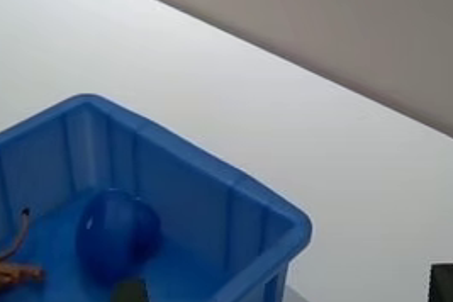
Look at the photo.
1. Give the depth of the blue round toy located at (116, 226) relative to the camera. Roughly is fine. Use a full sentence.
Looking through the camera, the blue round toy located at (116, 226) is about 38 cm away.
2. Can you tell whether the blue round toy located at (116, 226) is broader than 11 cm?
Nope.
